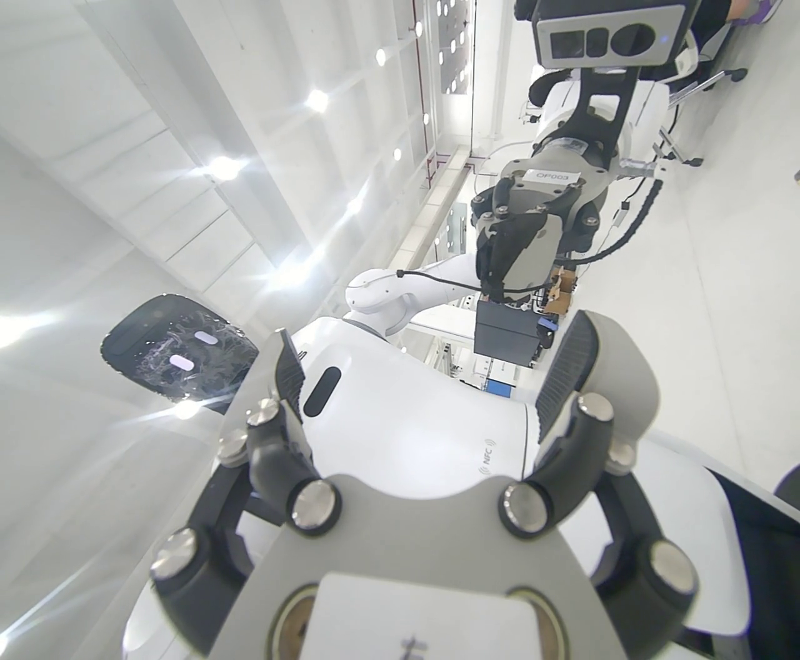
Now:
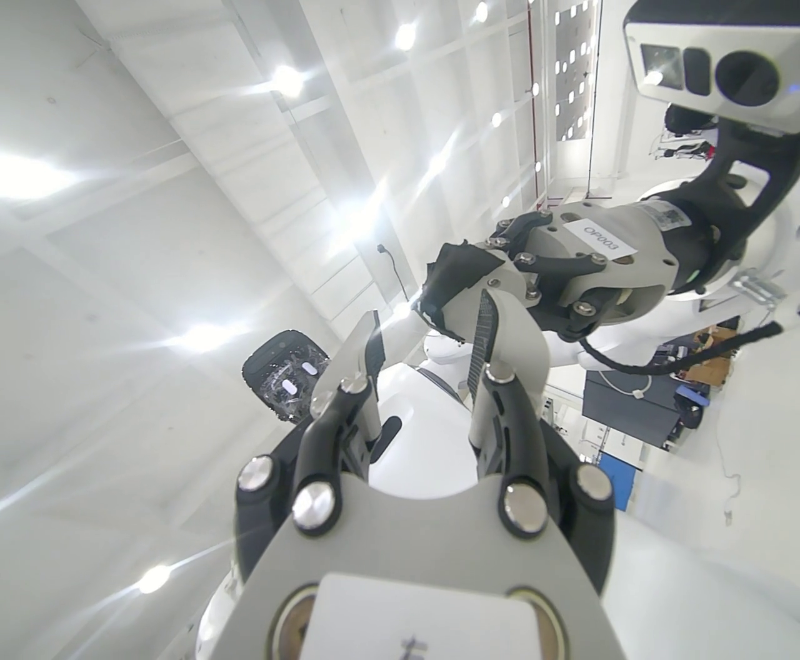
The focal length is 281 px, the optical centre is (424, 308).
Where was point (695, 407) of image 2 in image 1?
[549, 332]
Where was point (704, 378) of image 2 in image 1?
[555, 309]
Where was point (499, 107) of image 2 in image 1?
[382, 42]
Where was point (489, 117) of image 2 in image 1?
[372, 52]
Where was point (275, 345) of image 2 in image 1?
[148, 316]
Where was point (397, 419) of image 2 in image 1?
[336, 369]
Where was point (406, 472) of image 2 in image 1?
[354, 415]
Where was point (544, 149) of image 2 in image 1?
[430, 100]
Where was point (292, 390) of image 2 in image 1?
[187, 365]
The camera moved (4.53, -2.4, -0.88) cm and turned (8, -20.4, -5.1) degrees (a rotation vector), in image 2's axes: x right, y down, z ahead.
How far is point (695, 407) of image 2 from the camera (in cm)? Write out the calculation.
Same point in image 1: (549, 332)
Lens distortion: small
Without the rotation = (549, 332) rotated by (-8, 20.4, 5.1) degrees = (700, 405)
Shift in x = 700 - 695 = 5 px, too small to triangulate
Estimated depth ≈ 379.3 cm
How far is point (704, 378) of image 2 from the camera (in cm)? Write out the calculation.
Same point in image 1: (555, 309)
Lens distortion: small
Without the rotation = (555, 309) rotated by (-8, 20.4, 5.1) degrees = (710, 376)
Shift in x = 710 - 704 = 6 px, too small to triangulate
Estimated depth ≈ 348.4 cm
